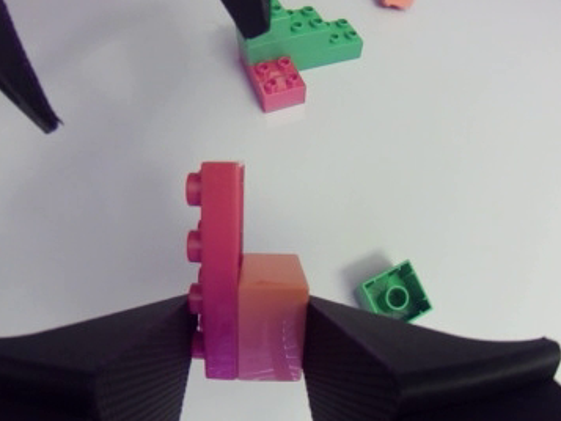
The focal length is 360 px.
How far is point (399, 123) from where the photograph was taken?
0.818 feet

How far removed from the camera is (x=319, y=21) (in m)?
0.24

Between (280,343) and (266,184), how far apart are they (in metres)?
0.14

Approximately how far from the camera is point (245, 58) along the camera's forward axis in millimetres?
247

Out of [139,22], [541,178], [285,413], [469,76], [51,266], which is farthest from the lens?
[139,22]

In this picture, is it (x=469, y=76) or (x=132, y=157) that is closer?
(x=132, y=157)

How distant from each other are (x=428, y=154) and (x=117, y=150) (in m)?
0.23

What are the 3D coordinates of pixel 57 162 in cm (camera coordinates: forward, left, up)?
(23.6, 17.1, 3.7)

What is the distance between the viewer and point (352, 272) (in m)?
0.21

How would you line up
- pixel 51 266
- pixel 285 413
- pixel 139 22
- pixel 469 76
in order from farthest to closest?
pixel 139 22 → pixel 469 76 → pixel 51 266 → pixel 285 413

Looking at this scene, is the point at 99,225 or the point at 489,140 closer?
the point at 99,225

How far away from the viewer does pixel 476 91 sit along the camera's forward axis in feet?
0.87

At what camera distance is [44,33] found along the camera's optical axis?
0.30 metres

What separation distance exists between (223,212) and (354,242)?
5.33 inches

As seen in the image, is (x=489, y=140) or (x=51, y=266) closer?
(x=51, y=266)

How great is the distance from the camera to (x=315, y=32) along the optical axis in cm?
23.5

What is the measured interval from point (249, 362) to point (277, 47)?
0.698ft

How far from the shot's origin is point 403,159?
23.8cm

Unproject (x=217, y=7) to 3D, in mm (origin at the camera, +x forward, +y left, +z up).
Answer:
(302, 57, 196)

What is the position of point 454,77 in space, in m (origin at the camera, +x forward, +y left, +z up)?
(0.270, -0.153, 0.114)

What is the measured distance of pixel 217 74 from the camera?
0.27 metres

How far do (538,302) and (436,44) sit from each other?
236mm

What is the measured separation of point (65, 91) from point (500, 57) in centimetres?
41.6
